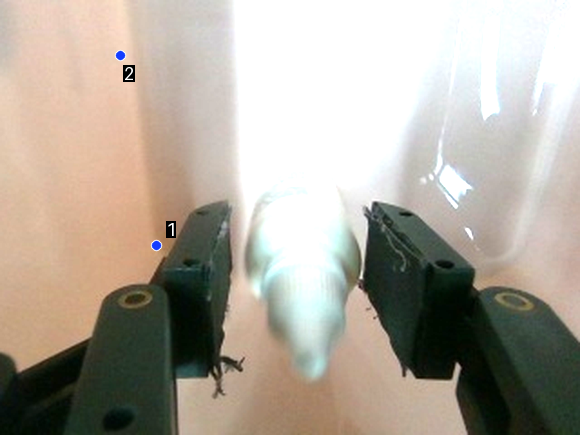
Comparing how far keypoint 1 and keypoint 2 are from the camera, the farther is keypoint 1.
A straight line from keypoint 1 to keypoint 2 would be 2.7 inches long.
